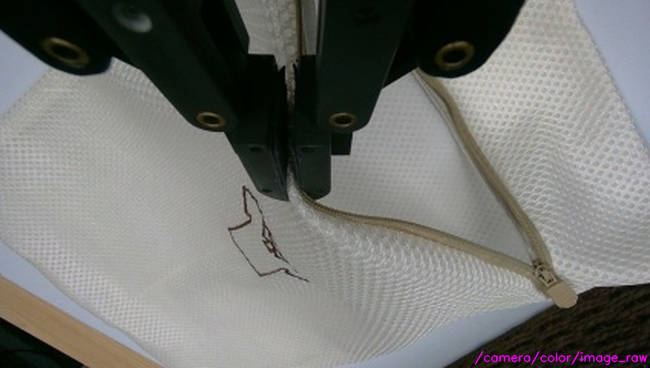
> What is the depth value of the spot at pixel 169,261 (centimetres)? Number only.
26.7
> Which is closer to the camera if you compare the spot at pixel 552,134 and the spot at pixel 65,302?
spot at pixel 552,134
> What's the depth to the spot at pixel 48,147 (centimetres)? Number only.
22.6
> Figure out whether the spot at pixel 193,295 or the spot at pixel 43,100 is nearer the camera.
spot at pixel 43,100
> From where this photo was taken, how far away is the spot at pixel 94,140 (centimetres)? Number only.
22.5
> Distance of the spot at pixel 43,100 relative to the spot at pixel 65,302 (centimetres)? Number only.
19.5
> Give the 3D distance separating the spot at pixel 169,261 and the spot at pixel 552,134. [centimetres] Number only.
27.9
